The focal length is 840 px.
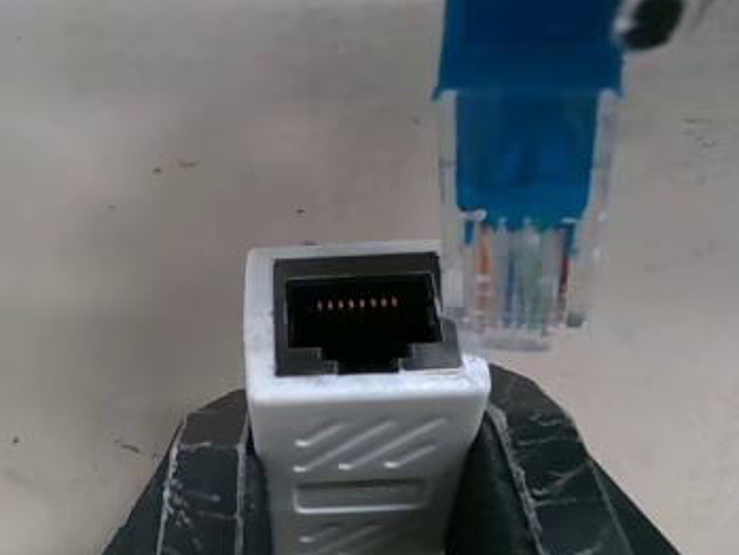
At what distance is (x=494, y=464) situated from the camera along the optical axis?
0.242ft

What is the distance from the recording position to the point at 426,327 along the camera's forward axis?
83 millimetres

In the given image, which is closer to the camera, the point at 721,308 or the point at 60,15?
the point at 721,308

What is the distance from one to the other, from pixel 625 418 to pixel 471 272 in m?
0.047

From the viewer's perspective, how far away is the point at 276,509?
0.267 feet

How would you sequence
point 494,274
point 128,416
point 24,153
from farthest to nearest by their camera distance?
point 24,153 > point 128,416 > point 494,274

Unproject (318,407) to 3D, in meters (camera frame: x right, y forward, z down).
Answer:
(-0.004, 0.073, 0.011)

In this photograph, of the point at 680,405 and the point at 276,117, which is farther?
the point at 276,117

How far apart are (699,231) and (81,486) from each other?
9.2 centimetres

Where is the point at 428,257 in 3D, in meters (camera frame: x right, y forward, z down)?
(0.006, 0.083, -0.002)

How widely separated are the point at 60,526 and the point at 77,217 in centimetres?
4.8

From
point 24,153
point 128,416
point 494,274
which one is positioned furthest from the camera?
point 24,153

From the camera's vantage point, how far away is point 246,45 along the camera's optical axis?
0.486 ft

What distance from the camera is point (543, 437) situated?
76 millimetres

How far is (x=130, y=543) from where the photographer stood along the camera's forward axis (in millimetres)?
64

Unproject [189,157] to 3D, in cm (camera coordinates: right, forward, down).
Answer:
(-2.8, 12.8, -1.8)

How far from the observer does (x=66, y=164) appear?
4.95 inches

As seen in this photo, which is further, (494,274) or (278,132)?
(278,132)

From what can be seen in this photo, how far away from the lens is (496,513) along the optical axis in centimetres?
7.1

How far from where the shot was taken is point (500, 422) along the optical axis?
7.8cm

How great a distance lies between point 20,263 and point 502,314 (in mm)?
75

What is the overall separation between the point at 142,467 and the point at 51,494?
0.011 m
